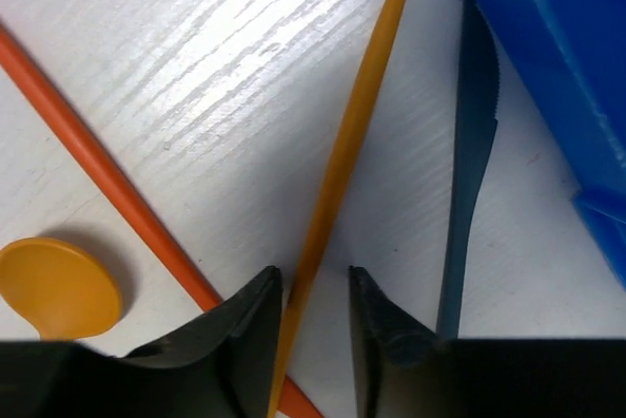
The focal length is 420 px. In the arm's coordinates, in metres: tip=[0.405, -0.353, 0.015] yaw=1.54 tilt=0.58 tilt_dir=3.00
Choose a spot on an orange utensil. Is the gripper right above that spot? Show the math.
Orange utensil: pixel (59, 116)
Going straight down, the gripper lands at: (314, 275)
Error right in the picture ≈ -0.077 m
Error up in the picture ≈ 0.056 m
Picture right, in the arm's axes = (cos(yaw), sin(yaw)) = (cos(1.54), sin(1.54)) = (0.031, 1.000)
Picture up, in the arm's axes = (-sin(yaw), cos(yaw)) = (-1.000, 0.031)
Move = error right · picture right + error up · picture up = -0.077 · (0.031, 1.000) + 0.056 · (-1.000, 0.031) = (-0.058, -0.075) m
New position = tip + move = (0.405, -0.353) + (-0.058, -0.075) = (0.347, -0.428) m
Length of the move = √((-0.058)² + (-0.075)²) = 0.095 m
Lined up (within 0.02 m)? 0.095 ≥ 0.02, so no
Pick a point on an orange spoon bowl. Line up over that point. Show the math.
Orange spoon bowl: pixel (57, 287)
Going straight down, the gripper lands at: (314, 275)
Error right in the picture ≈ -0.085 m
Error up in the picture ≈ 0.000 m
Picture right, in the arm's axes = (cos(yaw), sin(yaw)) = (cos(1.54), sin(1.54)) = (0.031, 1.000)
Picture up, in the arm's axes = (-sin(yaw), cos(yaw)) = (-1.000, 0.031)
Move = error right · picture right + error up · picture up = -0.085 · (0.031, 1.000) + 0.000 · (-1.000, 0.031) = (-0.003, -0.085) m
New position = tip + move = (0.405, -0.353) + (-0.003, -0.085) = (0.402, -0.438) m
Length of the move = √((-0.003)² + (-0.085)²) = 0.085 m
Lined up before moving (within 0.02 m)? 0.085 ≥ 0.02, so no
